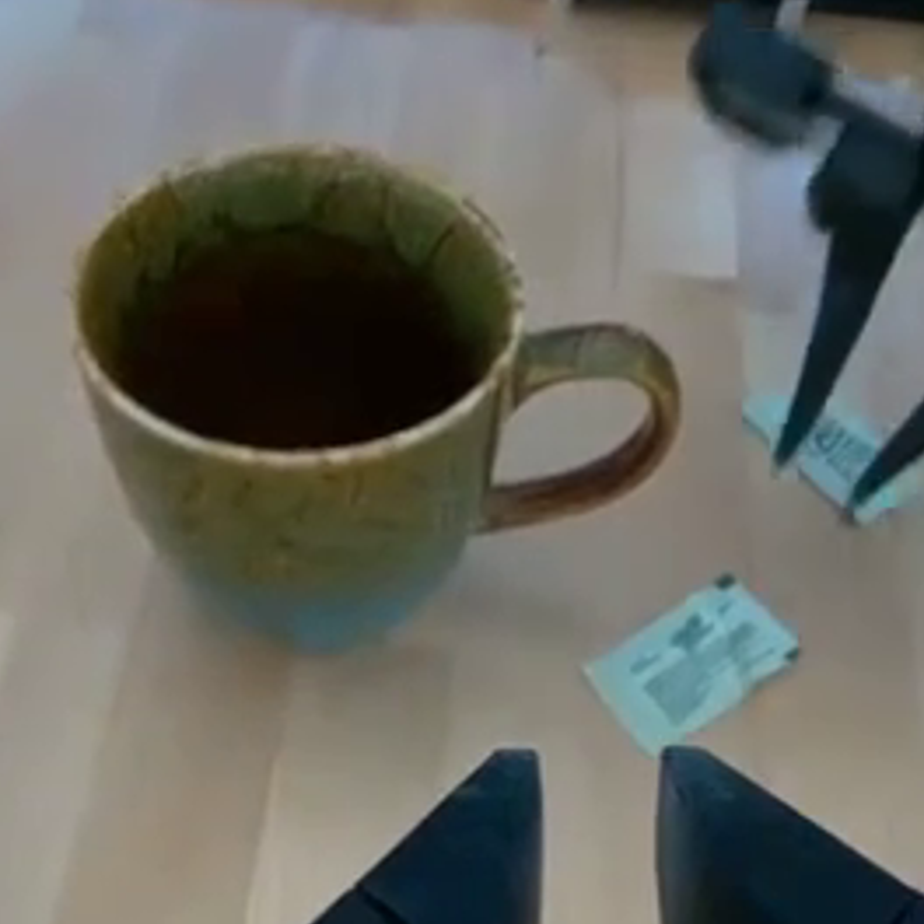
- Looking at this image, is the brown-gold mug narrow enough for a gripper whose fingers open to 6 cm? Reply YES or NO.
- NO
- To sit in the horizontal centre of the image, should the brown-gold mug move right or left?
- right
